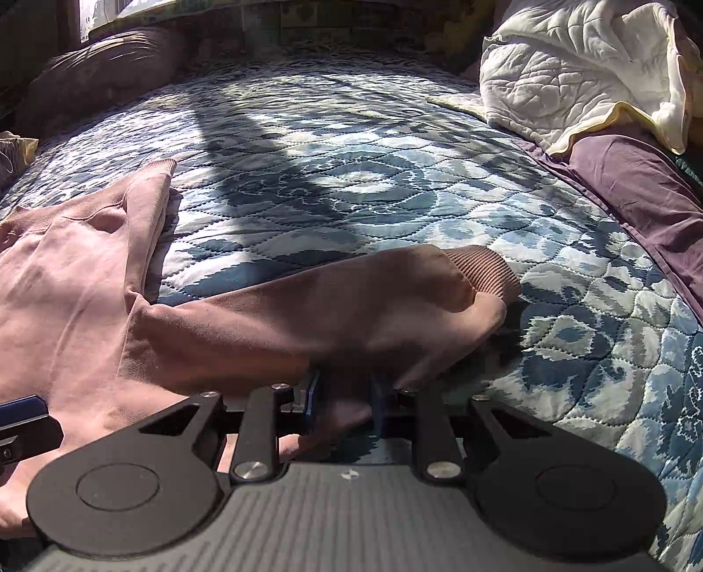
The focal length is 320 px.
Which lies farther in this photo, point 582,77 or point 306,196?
point 582,77

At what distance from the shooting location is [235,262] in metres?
0.21

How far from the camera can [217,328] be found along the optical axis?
0.15 meters

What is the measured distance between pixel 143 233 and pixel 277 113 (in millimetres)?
374

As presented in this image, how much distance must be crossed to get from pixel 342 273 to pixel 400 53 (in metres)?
1.59

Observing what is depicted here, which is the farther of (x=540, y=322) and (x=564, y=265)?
(x=564, y=265)

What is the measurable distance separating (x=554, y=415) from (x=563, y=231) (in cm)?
21.1

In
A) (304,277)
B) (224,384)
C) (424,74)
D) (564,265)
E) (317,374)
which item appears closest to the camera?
(317,374)

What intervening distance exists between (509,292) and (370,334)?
89 mm

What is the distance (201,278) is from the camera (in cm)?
20.2

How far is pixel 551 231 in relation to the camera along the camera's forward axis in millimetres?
264

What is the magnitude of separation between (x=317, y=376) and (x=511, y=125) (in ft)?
1.84

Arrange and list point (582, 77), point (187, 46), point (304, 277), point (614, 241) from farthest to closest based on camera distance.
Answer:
point (187, 46) → point (582, 77) → point (614, 241) → point (304, 277)

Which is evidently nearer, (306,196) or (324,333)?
(324,333)

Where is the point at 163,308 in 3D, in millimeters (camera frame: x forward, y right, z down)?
(157, -99, 6)

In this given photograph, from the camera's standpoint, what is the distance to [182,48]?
3.469 feet

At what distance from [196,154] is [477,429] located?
1.356ft

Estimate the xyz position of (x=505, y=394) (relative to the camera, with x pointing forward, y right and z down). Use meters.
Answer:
(0.148, 0.081, 0.050)

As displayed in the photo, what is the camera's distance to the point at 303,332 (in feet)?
0.53

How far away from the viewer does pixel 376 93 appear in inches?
23.76

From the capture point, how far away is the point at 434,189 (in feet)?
0.99

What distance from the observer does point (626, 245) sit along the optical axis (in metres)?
0.26

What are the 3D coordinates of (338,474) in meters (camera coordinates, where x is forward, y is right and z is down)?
(0.055, -0.002, 0.033)
